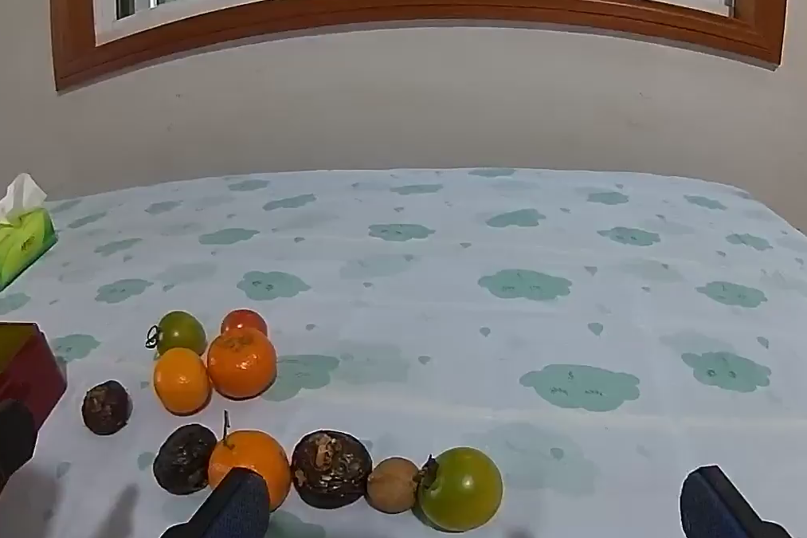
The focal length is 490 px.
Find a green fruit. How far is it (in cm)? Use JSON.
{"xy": [459, 493], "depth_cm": 18.9}
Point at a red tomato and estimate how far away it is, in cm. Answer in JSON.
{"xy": [241, 317], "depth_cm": 29.3}
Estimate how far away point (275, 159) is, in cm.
83.7
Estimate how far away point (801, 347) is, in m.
0.32
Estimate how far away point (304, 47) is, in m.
0.73
